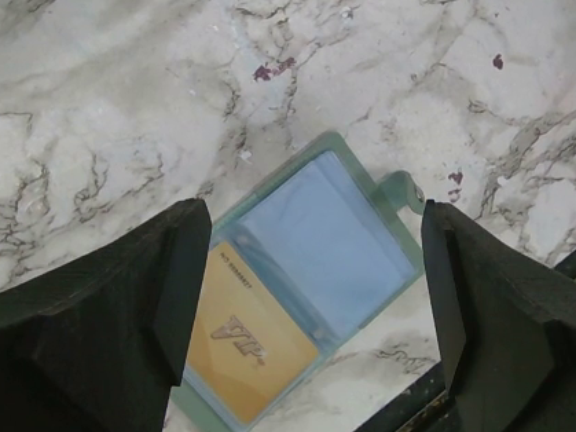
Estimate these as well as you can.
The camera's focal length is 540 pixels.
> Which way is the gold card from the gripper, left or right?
left
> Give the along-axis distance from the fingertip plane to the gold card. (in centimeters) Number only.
2.1
